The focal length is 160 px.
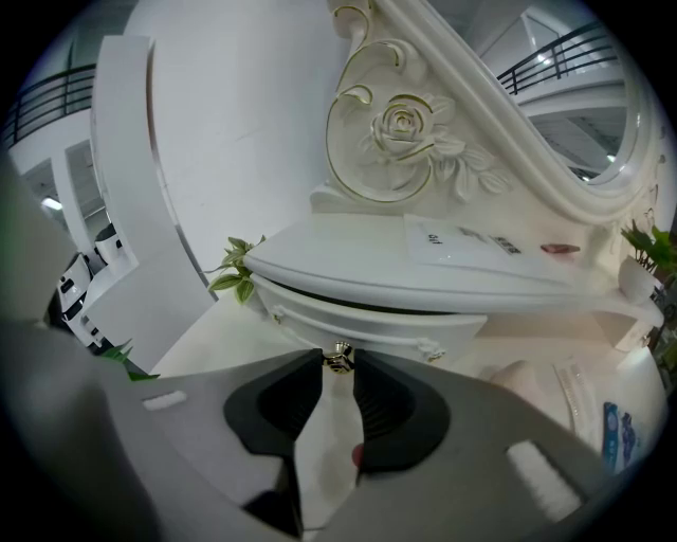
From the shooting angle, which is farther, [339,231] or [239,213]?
[239,213]

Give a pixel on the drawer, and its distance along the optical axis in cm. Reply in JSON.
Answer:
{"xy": [394, 326], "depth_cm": 9.3}

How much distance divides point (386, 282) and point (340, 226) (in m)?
0.096

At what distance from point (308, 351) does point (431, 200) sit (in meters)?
0.188

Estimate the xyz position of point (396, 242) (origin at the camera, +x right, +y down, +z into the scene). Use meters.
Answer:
(0.045, -0.020, 0.117)

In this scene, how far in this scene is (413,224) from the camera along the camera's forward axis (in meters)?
0.144

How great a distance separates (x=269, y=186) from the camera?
30.4 cm

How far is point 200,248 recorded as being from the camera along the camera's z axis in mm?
625

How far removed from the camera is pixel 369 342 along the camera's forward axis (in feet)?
0.333

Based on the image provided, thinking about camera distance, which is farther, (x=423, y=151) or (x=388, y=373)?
(x=423, y=151)

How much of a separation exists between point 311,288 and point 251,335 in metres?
0.125

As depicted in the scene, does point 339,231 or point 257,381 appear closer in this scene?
point 257,381

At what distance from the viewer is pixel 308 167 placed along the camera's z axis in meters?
0.253

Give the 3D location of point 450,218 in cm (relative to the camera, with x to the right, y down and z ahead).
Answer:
(12.7, -5.8, 15.5)

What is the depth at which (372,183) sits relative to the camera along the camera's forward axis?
0.164m

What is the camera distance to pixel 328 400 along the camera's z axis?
0.356 feet

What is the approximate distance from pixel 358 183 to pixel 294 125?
0.187 metres

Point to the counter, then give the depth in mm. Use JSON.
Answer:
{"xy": [211, 339], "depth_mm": 158}

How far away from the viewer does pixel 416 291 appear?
7.7 centimetres
